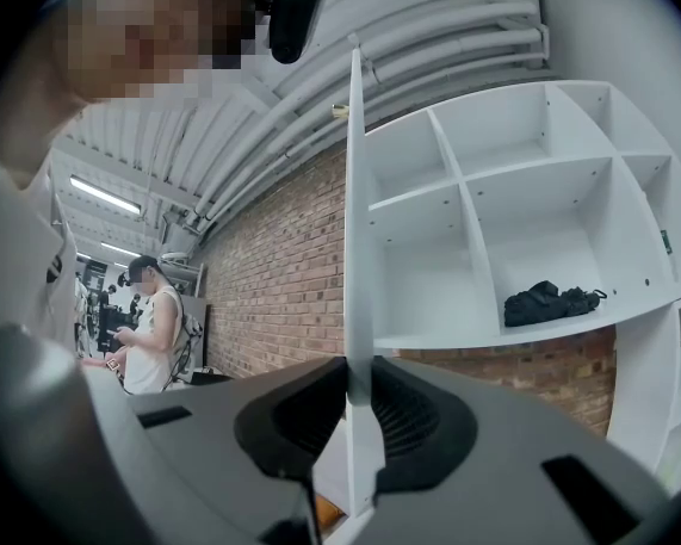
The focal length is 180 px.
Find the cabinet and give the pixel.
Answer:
[486, 171]

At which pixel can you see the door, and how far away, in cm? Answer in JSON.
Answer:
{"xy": [357, 205], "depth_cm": 12.5}

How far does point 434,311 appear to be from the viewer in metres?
0.491

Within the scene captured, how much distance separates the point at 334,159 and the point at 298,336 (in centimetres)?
114.4

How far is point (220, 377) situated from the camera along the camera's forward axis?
1.187 m

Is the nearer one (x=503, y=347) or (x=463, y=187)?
(x=463, y=187)

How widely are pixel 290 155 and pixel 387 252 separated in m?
1.181

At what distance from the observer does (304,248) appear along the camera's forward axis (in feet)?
3.405

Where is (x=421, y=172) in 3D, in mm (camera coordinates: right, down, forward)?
(314, -397, 611)

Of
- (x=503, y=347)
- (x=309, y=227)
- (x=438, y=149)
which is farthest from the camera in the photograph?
(x=309, y=227)

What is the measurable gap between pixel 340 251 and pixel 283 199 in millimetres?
823

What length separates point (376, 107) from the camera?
911 millimetres

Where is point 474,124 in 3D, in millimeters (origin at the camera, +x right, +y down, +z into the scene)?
(425, -487, 391)

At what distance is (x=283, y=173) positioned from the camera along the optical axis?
4.864 feet

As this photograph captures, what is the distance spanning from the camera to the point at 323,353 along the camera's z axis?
79.1 centimetres

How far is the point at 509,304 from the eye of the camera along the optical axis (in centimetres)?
33.0

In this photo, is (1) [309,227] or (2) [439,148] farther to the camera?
(1) [309,227]

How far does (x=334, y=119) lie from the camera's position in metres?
1.005

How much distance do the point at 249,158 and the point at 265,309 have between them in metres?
1.534
